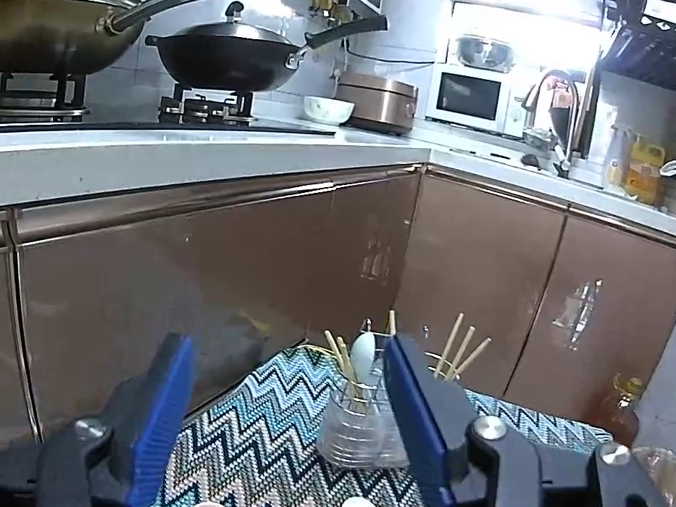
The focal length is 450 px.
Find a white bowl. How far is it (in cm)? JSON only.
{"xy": [330, 111], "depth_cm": 150.2}
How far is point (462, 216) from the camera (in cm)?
124.9
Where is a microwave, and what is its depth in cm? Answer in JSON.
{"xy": [475, 98], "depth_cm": 164.3}
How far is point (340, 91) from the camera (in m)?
1.70
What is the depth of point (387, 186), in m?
1.03
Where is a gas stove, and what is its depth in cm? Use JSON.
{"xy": [12, 108], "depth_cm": 50.2}
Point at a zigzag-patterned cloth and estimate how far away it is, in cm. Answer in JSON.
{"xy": [222, 448], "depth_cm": 48.2}
